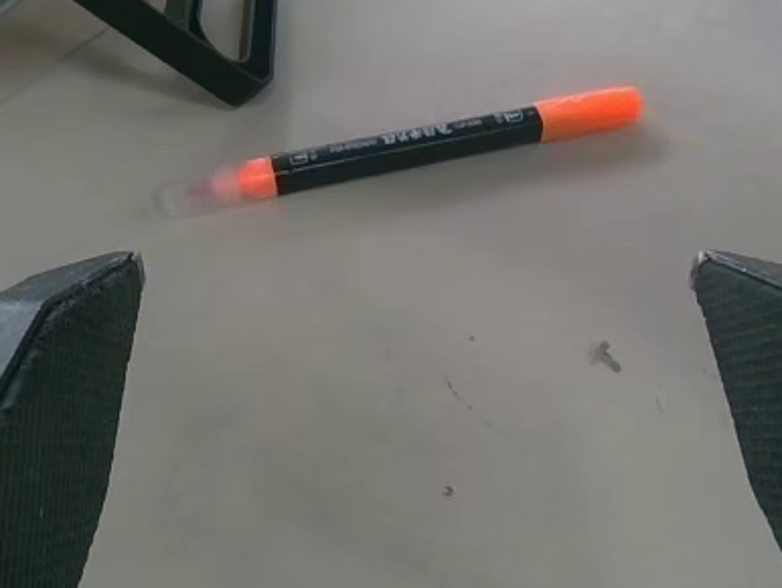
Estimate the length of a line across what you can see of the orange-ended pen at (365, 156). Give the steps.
True span ≈ 13.6 cm
Edge pixels: (185, 193), (642, 101)
Apparent span = sqrt((642 - 185)^2 + (193 - 101)^2) = 466 px
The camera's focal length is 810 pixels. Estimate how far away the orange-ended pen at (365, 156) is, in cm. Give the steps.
Distance from the camera = focal length * true span / apparent span = 810 * 13.6 / 466 = 23.6 cm
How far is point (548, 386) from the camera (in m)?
0.186
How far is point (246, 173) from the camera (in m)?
0.228
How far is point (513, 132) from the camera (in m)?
0.231
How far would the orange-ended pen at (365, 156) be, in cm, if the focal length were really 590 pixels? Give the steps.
Distance from the camera = focal length * true span / apparent span = 590 * 13.6 / 466 = 17.2 cm
